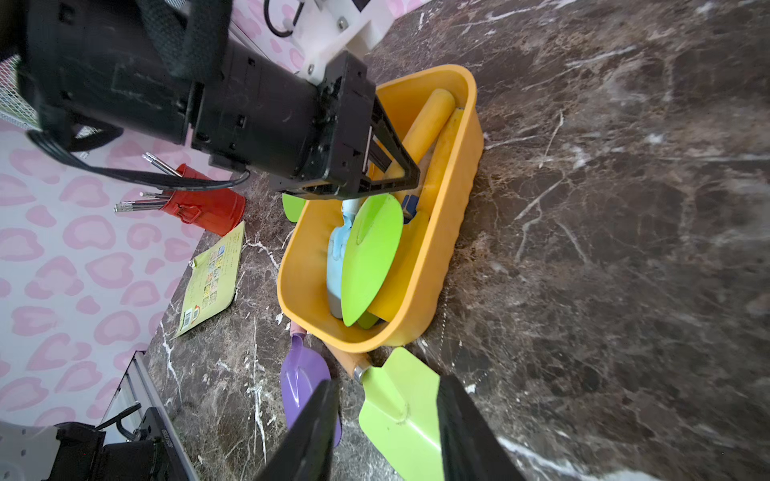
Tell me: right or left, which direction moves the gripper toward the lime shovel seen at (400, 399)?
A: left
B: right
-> B: right
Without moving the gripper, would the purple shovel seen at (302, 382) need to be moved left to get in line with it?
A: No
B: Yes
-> A: No
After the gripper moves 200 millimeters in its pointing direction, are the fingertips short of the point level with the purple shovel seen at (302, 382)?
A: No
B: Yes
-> A: No
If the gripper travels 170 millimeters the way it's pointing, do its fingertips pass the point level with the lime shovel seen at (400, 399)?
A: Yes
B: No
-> A: Yes
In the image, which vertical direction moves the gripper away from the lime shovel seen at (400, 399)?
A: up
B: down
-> A: up
